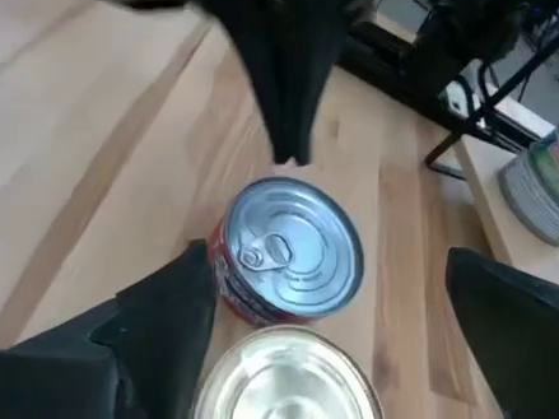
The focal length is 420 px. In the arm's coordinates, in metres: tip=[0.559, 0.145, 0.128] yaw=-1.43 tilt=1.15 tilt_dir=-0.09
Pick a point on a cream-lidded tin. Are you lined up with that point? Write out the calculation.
Cream-lidded tin: pixel (284, 375)
Where the gripper would land if it went straight down: (230, 363)
Error right in the picture: about 0.024 m
Error up in the picture: about 0.001 m
Picture right, in the arm's axes = (cos(yaw), sin(yaw)) = (cos(-1.43), sin(-1.43)) = (0.140, -0.990)
Picture up, in the arm's axes = (-sin(yaw), cos(yaw)) = (0.990, 0.140)
Move = error right * picture right + error up * picture up = 0.024 * (0.140, -0.990) + 0.001 * (0.990, 0.140) = (0.004, -0.024) m
Goal = tip + move = (0.559, 0.145) + (0.004, -0.024) = (0.563, 0.121) m
Length of the move = sqrt(0.004^2 + (-0.024)^2) = 0.024 m
Lined up (within 0.02 m)? 0.024 >= 0.02, so no
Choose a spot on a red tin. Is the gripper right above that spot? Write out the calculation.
Red tin: pixel (289, 256)
Where the gripper would land if it went straight down: (230, 363)
Error right in the picture: about 0.027 m
Error up in the picture: about 0.062 m
Picture right, in the arm's axes = (cos(yaw), sin(yaw)) = (cos(-1.43), sin(-1.43)) = (0.140, -0.990)
Picture up, in the arm's axes = (-sin(yaw), cos(yaw)) = (0.990, 0.140)
Move = error right * picture right + error up * picture up = 0.027 * (0.140, -0.990) + 0.062 * (0.990, 0.140) = (0.065, -0.018) m
Goal = tip + move = (0.559, 0.145) + (0.065, -0.018) = (0.624, 0.127) m
Length of the move = sqrt(0.065^2 + (-0.018)^2) = 0.067 m
Lined up (within 0.02 m)? 0.067 >= 0.02, so no
